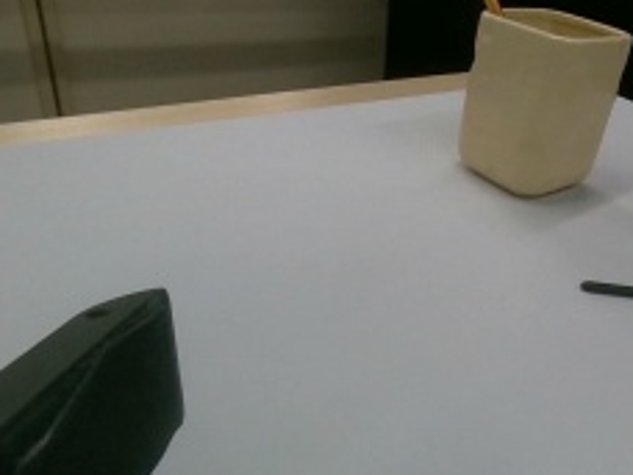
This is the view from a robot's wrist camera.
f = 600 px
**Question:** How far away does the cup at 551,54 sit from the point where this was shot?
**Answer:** Approx. 0.365 meters.

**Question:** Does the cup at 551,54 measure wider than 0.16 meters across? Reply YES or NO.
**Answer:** NO.

